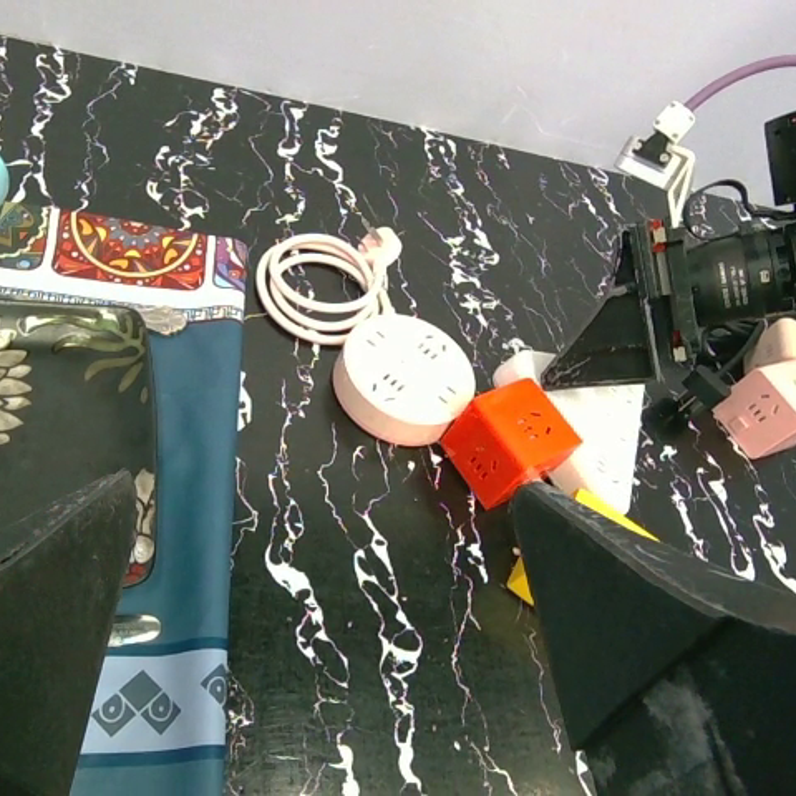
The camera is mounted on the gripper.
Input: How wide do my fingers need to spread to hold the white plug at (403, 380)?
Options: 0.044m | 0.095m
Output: 0.095m
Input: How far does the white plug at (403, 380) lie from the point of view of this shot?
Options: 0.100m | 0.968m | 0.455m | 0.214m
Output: 0.455m
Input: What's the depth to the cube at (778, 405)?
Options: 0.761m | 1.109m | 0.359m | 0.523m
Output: 0.523m
